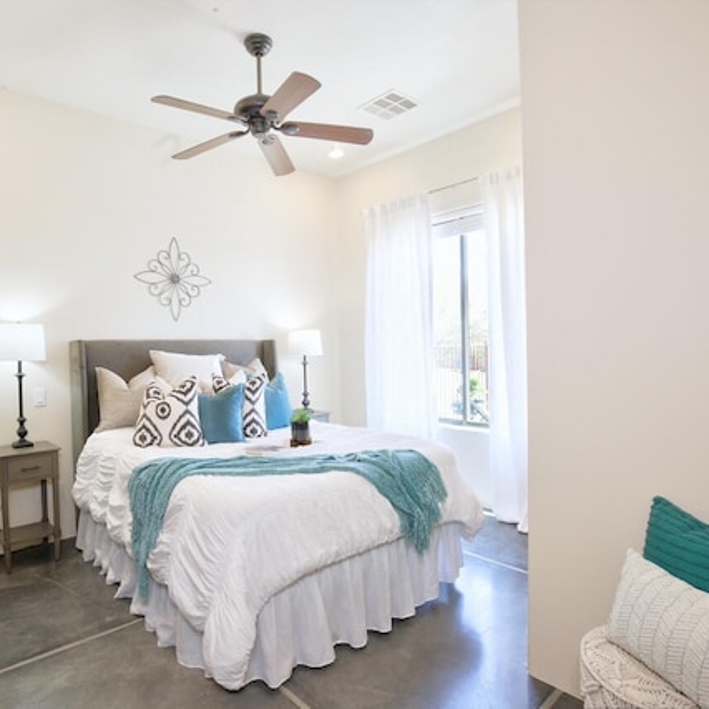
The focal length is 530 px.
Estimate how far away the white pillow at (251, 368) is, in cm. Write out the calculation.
Opposite edges: (222, 372), (266, 369)
Physical size ≈ 34.5 cm
Size in pixels = sqrt((266 - 222)^2 + (372 - 369)^2) = 44 px
Depth = focal length * physical size / size in pixels = 530 * 34.5 / 44 = 415.6 cm
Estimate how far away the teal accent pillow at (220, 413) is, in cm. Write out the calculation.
Opposite edges: (227, 386), (227, 443)
Physical size ≈ 35.3 cm
Size in pixels = 443 - 386 = 57 px
Depth = focal length * physical size / size in pixels = 530 * 35.3 / 57 = 328.2 cm
